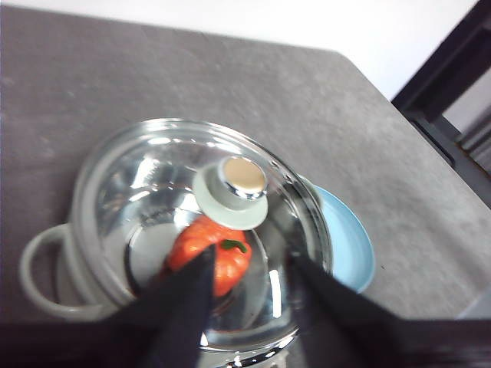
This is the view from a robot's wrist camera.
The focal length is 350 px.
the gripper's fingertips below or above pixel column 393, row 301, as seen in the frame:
above
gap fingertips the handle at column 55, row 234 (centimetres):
19.5
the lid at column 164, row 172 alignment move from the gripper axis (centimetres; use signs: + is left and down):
(9.5, 4.9)
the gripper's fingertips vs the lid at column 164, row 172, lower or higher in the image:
lower
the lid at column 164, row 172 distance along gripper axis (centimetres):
24.7
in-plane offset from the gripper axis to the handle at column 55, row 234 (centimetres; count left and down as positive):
(14.6, 5.5)
